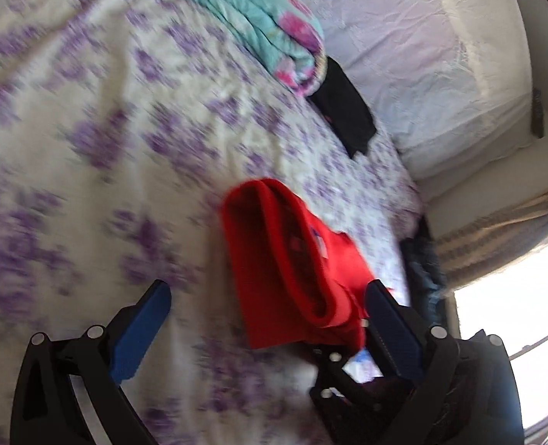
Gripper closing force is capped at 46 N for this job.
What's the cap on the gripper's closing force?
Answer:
46 N
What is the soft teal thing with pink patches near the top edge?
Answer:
A patterned piece of cloth
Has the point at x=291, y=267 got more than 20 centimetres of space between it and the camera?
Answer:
Nope
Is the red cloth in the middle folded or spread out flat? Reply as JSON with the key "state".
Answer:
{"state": "folded"}
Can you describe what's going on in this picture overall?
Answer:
A gripper with black and blue fingers is reaching over a surface covered in white fabric with purple flowers. A red piece of cloth lies in a folded heap near the fingers. Farther back there are a patterned teal and pink cloth and some black items.
